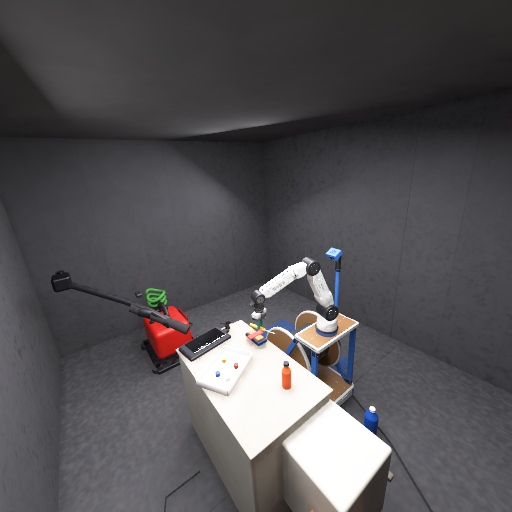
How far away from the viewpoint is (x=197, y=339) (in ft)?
6.466

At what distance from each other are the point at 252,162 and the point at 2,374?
382.7cm

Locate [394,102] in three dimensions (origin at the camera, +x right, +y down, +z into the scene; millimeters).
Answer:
(1136, -1259, 2039)

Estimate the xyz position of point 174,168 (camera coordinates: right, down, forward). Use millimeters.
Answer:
(-1133, -1217, 3458)

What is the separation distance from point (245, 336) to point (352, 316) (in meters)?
2.106

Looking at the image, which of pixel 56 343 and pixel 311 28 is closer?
pixel 311 28

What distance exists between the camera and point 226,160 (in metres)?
3.898

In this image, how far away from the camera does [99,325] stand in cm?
332.7

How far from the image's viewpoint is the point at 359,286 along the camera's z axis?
3.338 metres

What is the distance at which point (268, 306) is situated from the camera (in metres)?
4.048

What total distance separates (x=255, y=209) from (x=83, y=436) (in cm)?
362.7

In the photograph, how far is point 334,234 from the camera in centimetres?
346.5

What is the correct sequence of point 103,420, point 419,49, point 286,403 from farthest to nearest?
1. point 103,420
2. point 286,403
3. point 419,49

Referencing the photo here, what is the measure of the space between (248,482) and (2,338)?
5.686 ft

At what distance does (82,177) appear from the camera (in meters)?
2.873

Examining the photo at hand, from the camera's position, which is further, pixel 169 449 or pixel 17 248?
pixel 17 248

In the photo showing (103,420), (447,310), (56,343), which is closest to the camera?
(103,420)

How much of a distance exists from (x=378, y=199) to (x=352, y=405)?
85.29 inches

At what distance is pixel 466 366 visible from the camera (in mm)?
2541

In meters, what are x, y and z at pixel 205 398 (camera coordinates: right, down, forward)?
(-0.325, 0.918, 1.601)

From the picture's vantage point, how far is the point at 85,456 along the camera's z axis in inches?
78.45

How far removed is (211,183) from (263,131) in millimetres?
1167

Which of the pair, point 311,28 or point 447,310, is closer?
point 311,28
